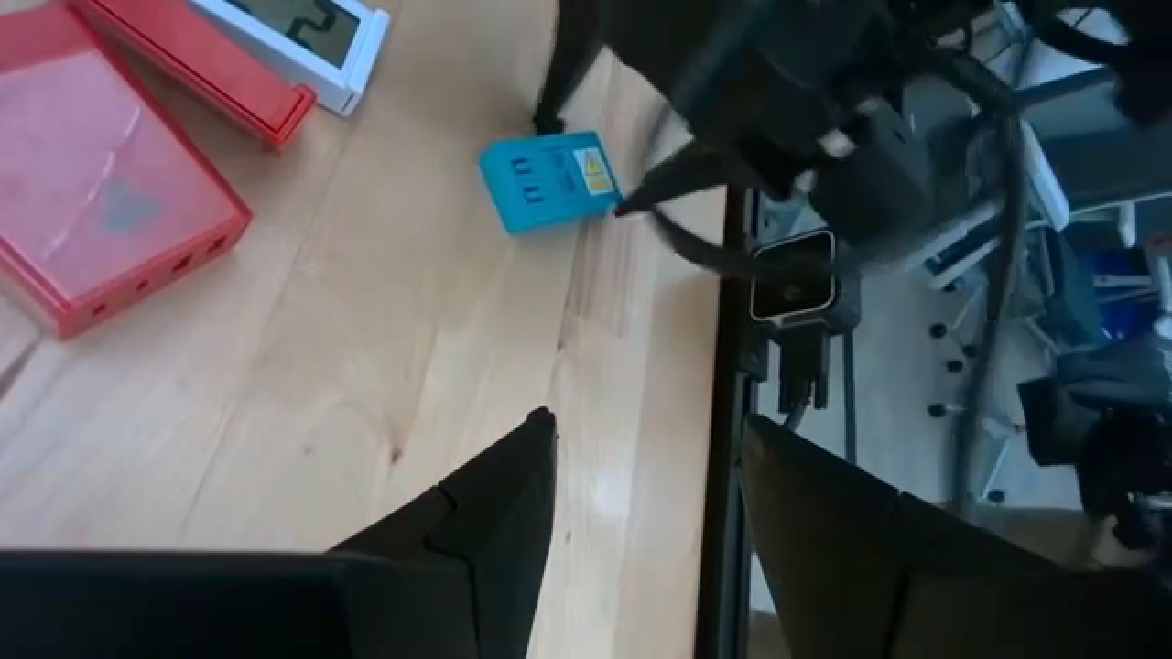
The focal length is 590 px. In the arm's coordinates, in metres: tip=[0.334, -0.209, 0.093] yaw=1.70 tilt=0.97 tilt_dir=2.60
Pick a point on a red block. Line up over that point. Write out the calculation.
Red block: at (123, 211)
Where the gripper would land: (409, 484)
Error right in the image: about -0.083 m
Error up in the image: about 0.048 m
Image right, in the arm's axes = (cos(yaw), sin(yaw)) = (cos(1.70), sin(1.70)) = (-0.129, 0.992)
Image up, in the arm's axes = (-sin(yaw), cos(yaw)) = (-0.992, -0.129)
Move = error right * image right + error up * image up = -0.083 * (-0.129, 0.992) + 0.048 * (-0.992, -0.129) = (-0.037, -0.089) m
Goal = tip + move = (0.334, -0.209) + (-0.037, -0.089) = (0.297, -0.298) m
Length of the move = sqrt((-0.037)^2 + (-0.089)^2) = 0.096 m
Lined up already (within 0.02 m)? 0.096 >= 0.02, so no
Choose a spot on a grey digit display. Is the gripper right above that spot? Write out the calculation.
Grey digit display: at (319, 37)
Where the gripper would land: (409, 484)
Error right in the image: about -0.052 m
Error up in the image: about 0.129 m
Image right, in the arm's axes = (cos(yaw), sin(yaw)) = (cos(1.70), sin(1.70)) = (-0.129, 0.992)
Image up, in the arm's axes = (-sin(yaw), cos(yaw)) = (-0.992, -0.129)
Move = error right * image right + error up * image up = -0.052 * (-0.129, 0.992) + 0.129 * (-0.992, -0.129) = (-0.121, -0.068) m
Goal = tip + move = (0.334, -0.209) + (-0.121, -0.068) = (0.213, -0.277) m
Length of the move = sqrt((-0.121)^2 + (-0.068)^2) = 0.139 m
Lined up (within 0.02 m)? 0.139 >= 0.02, so no
